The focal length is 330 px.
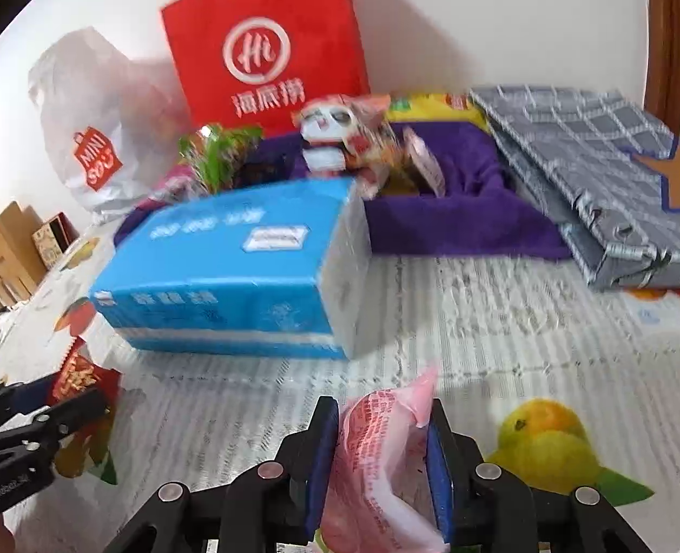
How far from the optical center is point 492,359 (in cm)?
13.7

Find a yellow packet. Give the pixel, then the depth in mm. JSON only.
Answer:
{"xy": [438, 106], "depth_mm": 359}

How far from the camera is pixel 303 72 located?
0.329m

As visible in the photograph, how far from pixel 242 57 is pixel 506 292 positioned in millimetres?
379

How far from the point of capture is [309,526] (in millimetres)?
61

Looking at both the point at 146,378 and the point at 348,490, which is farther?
the point at 146,378

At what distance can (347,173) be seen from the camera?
0.731 ft

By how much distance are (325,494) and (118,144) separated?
0.481m

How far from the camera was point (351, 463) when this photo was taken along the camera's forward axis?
0.088m

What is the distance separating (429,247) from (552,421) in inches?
4.85

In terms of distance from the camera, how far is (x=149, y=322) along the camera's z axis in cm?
16.2

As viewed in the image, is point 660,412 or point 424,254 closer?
point 660,412

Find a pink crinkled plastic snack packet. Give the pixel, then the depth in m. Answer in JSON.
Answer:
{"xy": [378, 489], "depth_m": 0.080}

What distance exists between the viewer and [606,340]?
0.410 ft

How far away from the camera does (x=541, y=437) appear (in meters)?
0.102

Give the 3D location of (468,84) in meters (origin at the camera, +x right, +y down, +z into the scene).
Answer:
(0.173, -0.285, 0.399)

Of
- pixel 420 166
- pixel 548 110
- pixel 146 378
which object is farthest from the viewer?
pixel 548 110

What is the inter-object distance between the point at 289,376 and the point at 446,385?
73 mm

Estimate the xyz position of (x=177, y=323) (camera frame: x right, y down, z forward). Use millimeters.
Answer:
(-84, 21, 155)
